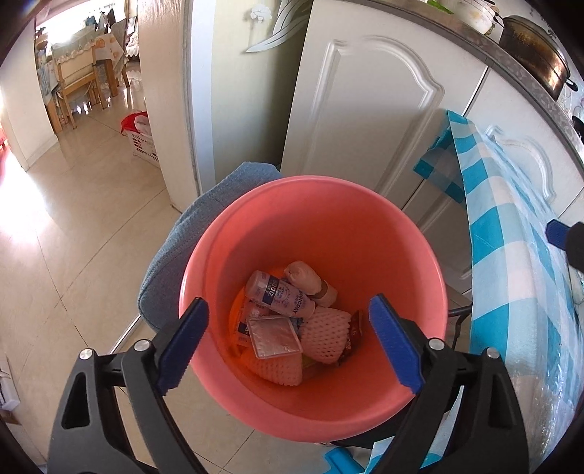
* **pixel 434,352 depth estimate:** 6.1 cm
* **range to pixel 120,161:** 91.1 cm
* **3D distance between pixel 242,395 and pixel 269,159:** 80.3 cm
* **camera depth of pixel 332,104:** 47.4 cm
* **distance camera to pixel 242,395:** 9.8 cm
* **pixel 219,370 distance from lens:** 10.4 cm
